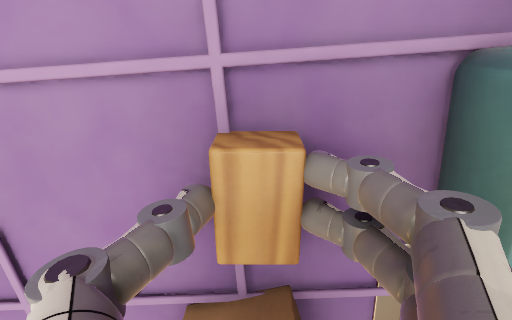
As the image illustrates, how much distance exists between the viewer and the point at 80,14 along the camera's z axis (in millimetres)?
120

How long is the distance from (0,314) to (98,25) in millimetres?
205

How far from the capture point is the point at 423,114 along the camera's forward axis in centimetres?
13.4

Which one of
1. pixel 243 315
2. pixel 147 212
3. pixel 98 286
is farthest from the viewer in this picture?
pixel 243 315

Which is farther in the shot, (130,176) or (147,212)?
(130,176)

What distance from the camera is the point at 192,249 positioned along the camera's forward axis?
0.108 meters

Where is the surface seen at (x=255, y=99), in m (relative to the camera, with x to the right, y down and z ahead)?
(0.000, -0.029, 0.132)

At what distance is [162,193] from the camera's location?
152 millimetres

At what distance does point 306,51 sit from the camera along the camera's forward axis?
119 millimetres

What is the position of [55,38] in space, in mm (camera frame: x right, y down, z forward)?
(-89, -54, 123)

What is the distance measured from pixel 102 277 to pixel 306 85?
10.8 cm

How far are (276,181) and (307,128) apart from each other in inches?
1.42

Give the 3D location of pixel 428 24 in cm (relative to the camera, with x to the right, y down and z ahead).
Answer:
(7.4, -5.8, 11.9)

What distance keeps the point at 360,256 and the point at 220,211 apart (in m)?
0.059

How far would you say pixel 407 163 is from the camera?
0.143m

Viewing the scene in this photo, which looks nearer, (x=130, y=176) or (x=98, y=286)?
(x=98, y=286)

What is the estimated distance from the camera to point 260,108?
0.439 feet

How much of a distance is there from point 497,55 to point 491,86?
1.3 centimetres

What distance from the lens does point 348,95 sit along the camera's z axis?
13.1cm

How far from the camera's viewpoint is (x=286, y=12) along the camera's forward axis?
11.8 centimetres

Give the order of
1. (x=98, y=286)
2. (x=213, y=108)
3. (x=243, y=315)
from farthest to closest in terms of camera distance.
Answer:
(x=243, y=315)
(x=213, y=108)
(x=98, y=286)

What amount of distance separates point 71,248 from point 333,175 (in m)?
0.160

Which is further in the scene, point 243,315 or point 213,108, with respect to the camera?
point 243,315
